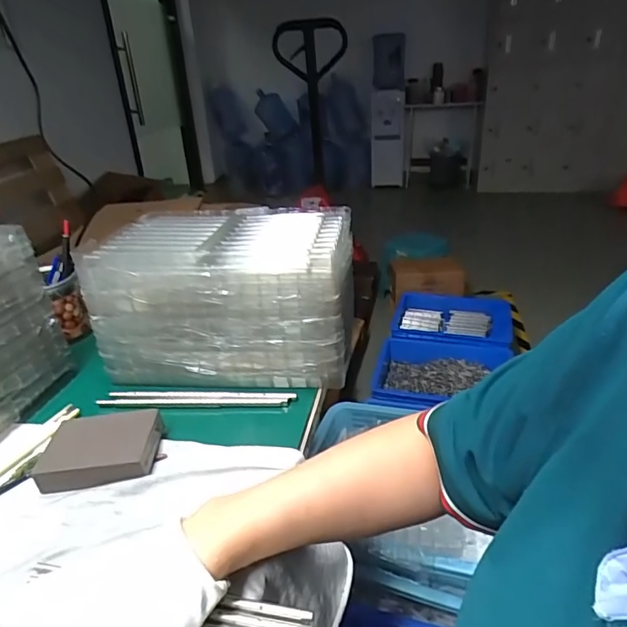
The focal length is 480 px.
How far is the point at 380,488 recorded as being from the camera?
357 millimetres

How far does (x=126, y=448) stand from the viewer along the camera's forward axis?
42.8cm

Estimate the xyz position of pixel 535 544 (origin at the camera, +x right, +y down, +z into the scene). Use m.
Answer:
(0.103, 0.108, 0.225)

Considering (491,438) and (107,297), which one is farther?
(107,297)

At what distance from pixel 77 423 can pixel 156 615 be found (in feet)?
0.745

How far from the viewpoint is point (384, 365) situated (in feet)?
5.226

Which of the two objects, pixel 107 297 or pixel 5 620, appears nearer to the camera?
pixel 5 620

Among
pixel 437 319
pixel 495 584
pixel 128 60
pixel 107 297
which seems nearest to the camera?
pixel 495 584

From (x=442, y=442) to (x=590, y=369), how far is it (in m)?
0.134

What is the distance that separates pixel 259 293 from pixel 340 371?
0.123 m

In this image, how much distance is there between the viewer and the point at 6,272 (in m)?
0.492

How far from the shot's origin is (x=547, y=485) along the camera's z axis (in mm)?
238

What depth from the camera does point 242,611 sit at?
32.1cm

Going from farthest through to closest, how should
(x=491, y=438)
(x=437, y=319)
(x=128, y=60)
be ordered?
(x=128, y=60)
(x=437, y=319)
(x=491, y=438)

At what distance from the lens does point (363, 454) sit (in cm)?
37.2

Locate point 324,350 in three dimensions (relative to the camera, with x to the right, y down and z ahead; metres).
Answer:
(0.012, 0.039, 0.503)

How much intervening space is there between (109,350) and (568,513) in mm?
465

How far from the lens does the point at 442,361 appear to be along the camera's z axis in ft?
4.978

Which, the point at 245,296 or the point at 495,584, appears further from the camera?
the point at 245,296

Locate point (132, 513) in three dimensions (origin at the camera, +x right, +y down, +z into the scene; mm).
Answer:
(-151, 167, 402)

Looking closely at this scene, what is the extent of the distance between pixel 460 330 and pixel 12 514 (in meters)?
1.550

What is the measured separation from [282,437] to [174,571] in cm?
24.0

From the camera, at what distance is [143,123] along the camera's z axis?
98.23 inches
